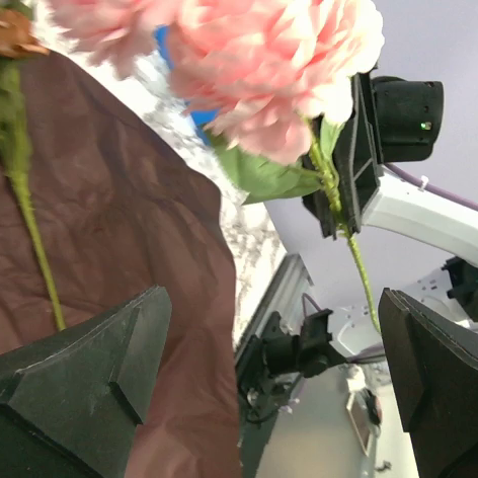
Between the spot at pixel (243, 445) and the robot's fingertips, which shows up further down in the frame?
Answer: The spot at pixel (243, 445)
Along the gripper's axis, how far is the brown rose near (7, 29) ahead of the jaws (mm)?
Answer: 287
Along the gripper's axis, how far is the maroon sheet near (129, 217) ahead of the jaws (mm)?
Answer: 257
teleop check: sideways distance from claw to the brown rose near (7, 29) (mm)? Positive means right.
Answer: -242
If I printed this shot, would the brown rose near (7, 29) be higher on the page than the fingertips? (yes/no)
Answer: Yes
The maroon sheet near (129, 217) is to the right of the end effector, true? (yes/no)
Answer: No
